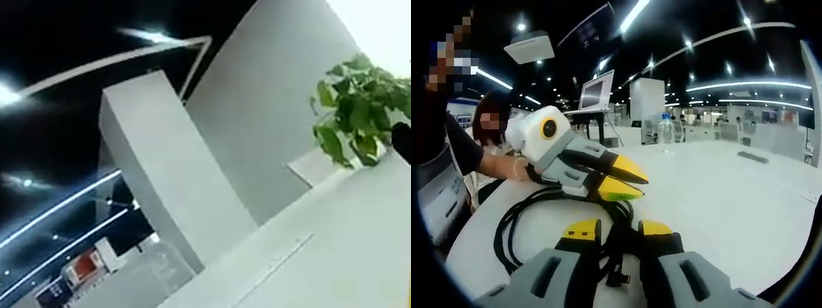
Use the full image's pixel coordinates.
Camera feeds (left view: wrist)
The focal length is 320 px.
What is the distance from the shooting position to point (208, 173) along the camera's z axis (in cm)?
308.7

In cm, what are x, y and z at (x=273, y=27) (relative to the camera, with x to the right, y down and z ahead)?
(57.5, -126.9, 291.4)

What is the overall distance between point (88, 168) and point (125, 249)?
1.725 metres

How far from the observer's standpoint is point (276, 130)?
3.301m

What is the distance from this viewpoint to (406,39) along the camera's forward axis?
1.936 m

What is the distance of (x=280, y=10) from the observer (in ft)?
9.143

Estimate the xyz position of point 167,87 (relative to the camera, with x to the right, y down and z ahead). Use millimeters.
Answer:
(-446, -726, 3396)

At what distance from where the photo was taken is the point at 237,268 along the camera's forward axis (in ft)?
2.108

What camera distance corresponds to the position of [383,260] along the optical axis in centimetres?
22.7

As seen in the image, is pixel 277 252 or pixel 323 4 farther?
pixel 323 4

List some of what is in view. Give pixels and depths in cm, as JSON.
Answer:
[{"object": "table", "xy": [279, 297], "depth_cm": 32.1}, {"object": "potted plant", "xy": [360, 110], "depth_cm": 77.4}]

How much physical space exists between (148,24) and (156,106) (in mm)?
843

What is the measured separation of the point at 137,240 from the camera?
3715mm

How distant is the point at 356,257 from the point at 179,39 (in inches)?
130.64

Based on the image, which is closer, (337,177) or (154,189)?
(337,177)

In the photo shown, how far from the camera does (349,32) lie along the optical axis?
227.7cm

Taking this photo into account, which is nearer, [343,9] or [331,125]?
[331,125]

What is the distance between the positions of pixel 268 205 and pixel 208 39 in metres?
2.164
